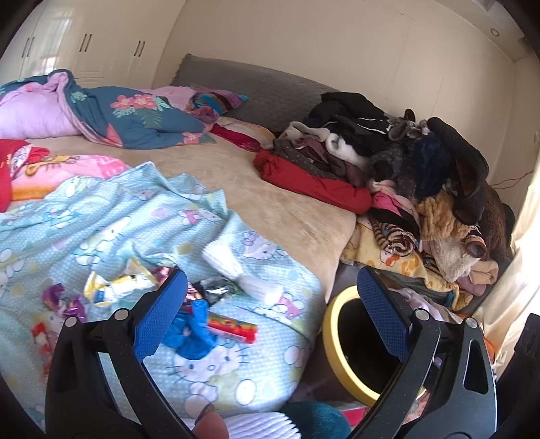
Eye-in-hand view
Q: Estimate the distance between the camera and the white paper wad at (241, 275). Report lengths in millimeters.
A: Approximately 313mm.
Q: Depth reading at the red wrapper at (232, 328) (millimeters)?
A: Approximately 223mm.
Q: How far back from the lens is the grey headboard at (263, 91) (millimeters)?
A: Approximately 1435mm.
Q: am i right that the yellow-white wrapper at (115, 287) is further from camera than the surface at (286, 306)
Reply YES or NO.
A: NO.
